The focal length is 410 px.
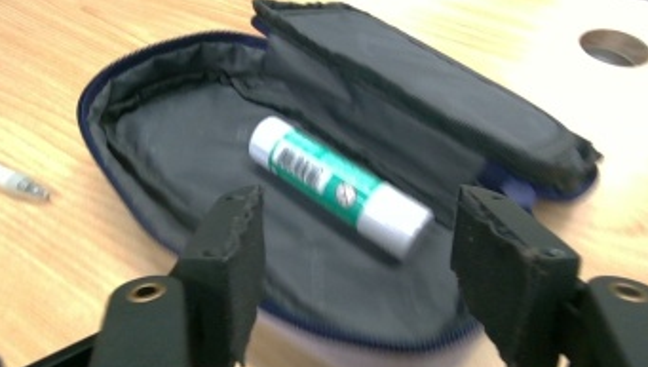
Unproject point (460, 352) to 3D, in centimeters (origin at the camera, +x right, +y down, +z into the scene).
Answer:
(5.8, 7.1, 17.1)

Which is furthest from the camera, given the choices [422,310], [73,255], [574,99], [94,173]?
[574,99]

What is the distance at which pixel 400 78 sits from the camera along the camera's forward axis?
0.684 feet

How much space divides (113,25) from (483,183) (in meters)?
0.306

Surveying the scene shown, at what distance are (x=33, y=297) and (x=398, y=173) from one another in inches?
7.24

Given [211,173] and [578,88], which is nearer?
[211,173]

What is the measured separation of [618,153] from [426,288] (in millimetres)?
155

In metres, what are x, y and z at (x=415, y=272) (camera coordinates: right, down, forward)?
(0.041, 0.040, 0.184)

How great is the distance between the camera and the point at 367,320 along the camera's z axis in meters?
0.169

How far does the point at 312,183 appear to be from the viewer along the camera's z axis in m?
0.196

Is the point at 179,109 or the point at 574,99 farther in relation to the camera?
the point at 574,99

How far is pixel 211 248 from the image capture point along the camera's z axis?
0.237 feet

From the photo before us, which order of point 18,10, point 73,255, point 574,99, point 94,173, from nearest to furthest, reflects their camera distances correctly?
point 73,255 < point 94,173 < point 574,99 < point 18,10

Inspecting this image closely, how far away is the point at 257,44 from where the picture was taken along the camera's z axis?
0.839 feet

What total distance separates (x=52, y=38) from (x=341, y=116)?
247 millimetres

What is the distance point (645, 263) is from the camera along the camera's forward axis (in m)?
0.196

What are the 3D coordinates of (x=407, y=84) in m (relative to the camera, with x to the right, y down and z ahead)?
(0.042, -0.049, 0.206)

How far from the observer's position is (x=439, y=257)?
0.188 meters

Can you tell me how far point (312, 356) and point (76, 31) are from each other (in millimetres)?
309

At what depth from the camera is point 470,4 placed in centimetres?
34.3

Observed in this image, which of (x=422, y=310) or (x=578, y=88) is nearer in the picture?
(x=422, y=310)

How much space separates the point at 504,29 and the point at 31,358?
14.14 inches

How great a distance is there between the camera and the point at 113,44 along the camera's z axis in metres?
0.313
